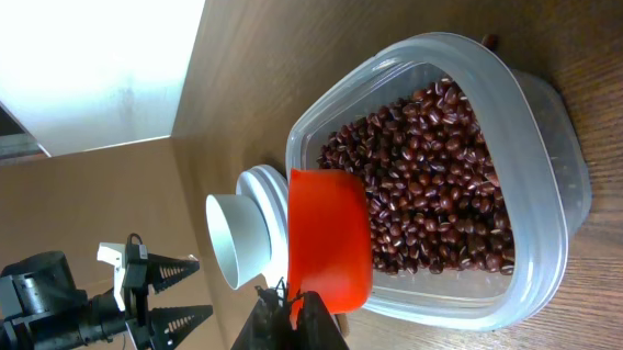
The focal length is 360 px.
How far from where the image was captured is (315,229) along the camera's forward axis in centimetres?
12.9

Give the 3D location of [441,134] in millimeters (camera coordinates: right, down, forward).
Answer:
(62, -20, 174)

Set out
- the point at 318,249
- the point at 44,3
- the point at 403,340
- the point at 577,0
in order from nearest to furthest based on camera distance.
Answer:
the point at 318,249, the point at 577,0, the point at 403,340, the point at 44,3

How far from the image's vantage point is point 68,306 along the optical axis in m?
0.417

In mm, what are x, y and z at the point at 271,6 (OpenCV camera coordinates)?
(-43, -181, 380)

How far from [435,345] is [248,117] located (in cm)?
36.8

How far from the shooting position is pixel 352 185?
0.139m

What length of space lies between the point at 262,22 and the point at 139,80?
1.634ft

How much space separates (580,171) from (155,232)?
3.870 ft

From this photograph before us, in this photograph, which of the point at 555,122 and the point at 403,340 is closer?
the point at 555,122

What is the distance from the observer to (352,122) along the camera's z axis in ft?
0.706

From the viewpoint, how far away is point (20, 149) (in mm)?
1037

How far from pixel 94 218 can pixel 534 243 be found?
122.7 cm

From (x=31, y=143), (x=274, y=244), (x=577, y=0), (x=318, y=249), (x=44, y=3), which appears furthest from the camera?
(x=31, y=143)

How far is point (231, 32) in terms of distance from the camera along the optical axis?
49.8 cm

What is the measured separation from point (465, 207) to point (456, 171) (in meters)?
0.019

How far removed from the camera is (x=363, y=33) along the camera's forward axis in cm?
26.4

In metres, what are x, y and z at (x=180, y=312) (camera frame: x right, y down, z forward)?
(-0.166, 0.173, 0.441)

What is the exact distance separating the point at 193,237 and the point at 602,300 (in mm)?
1154

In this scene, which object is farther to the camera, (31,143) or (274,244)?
(31,143)

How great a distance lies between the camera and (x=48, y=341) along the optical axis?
1.330 ft

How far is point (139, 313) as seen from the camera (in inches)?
17.23

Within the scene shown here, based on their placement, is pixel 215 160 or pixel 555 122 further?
pixel 215 160
